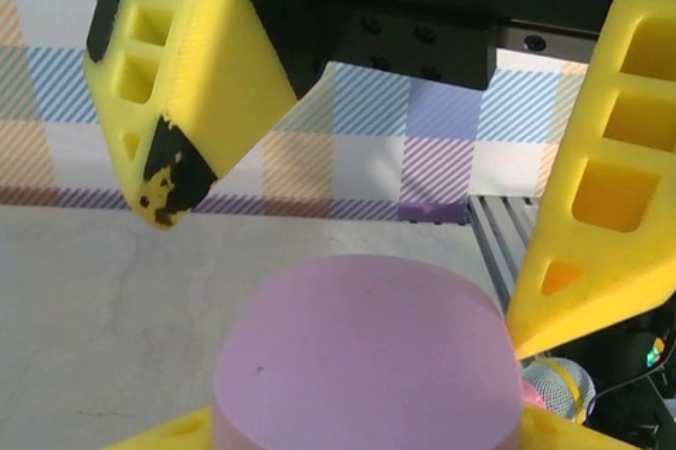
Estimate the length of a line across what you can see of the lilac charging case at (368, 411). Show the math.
Physical size ≈ 3.6 cm
Opposite edges: (214, 411), (520, 411)
Size in pixels = 520 − 214 = 306 px
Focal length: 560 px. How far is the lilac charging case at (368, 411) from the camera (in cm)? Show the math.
Depth = focal length × physical size / size in pixels = 560 × 3.6 / 306 = 6.6 cm
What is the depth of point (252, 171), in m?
0.703
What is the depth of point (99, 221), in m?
0.616
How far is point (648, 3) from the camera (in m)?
0.083
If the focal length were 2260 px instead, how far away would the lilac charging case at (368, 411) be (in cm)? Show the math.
Depth = focal length × physical size / size in pixels = 2260 × 3.6 / 306 = 26.6 cm
